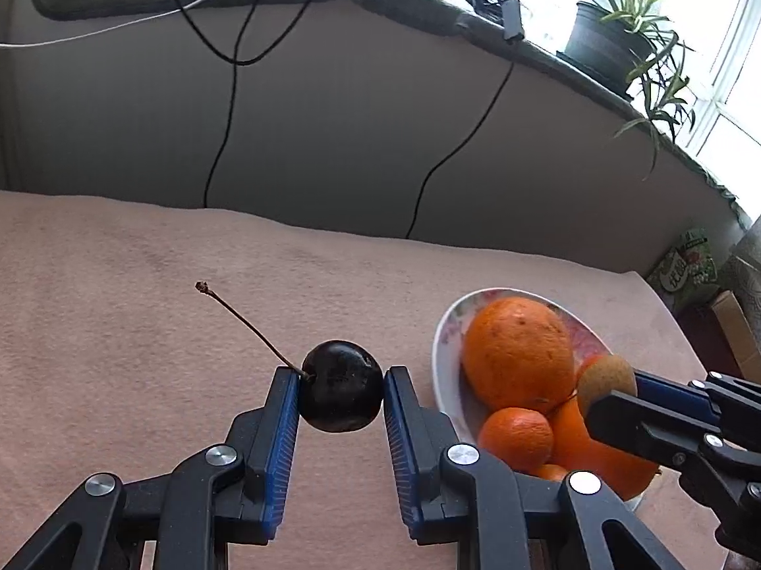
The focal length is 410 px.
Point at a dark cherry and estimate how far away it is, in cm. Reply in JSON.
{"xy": [340, 394], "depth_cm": 11.0}
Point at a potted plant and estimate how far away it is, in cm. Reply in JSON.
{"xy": [626, 43], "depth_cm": 39.6}
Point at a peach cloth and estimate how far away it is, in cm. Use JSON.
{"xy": [11, 347], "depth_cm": 15.8}
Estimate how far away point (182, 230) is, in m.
0.258
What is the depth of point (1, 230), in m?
0.203
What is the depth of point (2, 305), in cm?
17.1
